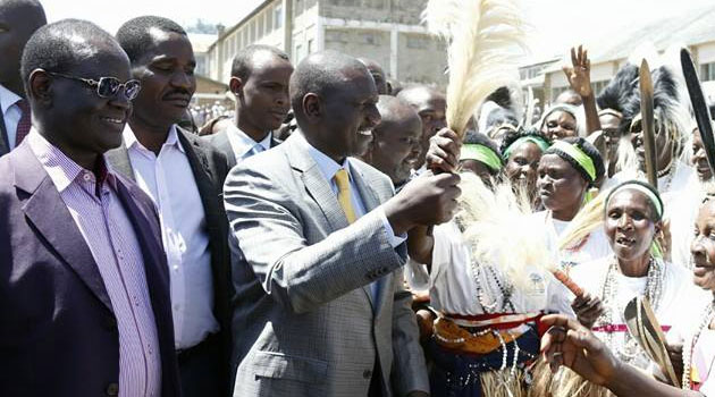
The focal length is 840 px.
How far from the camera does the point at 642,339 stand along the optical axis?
120 inches

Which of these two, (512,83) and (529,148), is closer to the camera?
(512,83)

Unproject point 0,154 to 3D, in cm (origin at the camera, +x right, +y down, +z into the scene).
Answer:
(-139, -17, 326)

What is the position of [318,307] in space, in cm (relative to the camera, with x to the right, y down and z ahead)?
(-13, 36, 277)

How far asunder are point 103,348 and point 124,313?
14 centimetres

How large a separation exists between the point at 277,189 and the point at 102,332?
82 cm

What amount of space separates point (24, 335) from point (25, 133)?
154cm

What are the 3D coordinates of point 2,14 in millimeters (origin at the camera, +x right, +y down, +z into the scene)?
(-1490, -775, 3525)

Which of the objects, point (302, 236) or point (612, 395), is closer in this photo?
point (302, 236)

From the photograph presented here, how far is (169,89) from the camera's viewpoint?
10.7 ft

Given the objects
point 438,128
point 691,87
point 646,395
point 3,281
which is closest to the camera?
point 3,281

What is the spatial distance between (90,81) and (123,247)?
48 centimetres

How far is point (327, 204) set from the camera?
2.85 meters

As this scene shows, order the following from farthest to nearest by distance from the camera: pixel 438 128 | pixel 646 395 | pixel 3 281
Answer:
1. pixel 438 128
2. pixel 646 395
3. pixel 3 281

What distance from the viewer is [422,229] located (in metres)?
3.07

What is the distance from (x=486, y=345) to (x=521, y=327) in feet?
0.54

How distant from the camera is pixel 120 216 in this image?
2482 millimetres

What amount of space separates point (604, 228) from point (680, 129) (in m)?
2.68

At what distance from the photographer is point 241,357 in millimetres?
2918

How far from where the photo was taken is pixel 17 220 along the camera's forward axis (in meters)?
2.14

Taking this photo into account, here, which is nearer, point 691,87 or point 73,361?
point 73,361

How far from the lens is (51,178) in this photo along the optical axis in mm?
2264

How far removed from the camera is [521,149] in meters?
6.02
